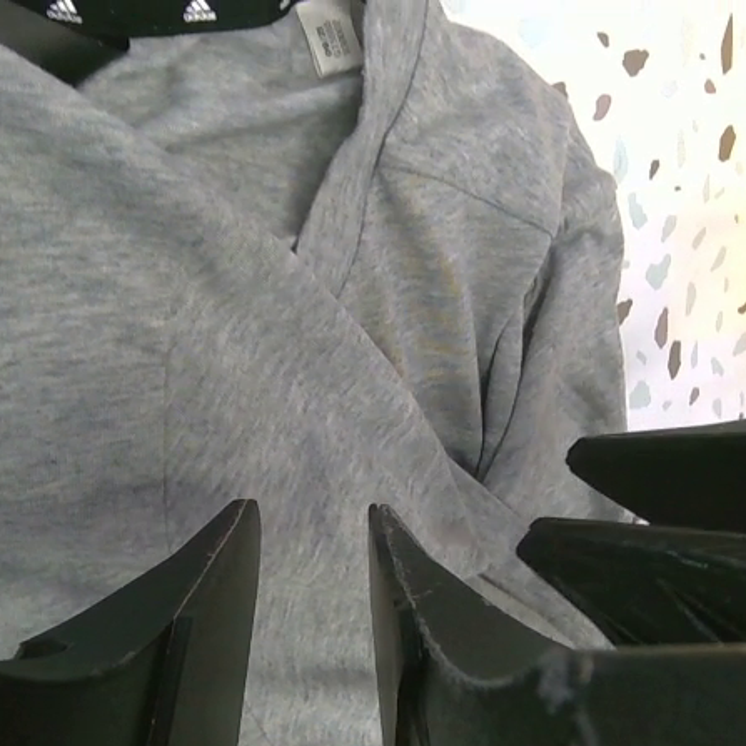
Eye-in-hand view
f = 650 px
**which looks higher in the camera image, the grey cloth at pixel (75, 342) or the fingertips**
the grey cloth at pixel (75, 342)

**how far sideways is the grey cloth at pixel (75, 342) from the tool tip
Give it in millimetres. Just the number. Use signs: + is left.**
+54

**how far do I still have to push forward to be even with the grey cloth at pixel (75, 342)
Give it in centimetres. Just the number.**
3.0

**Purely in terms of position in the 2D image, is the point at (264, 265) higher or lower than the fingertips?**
higher

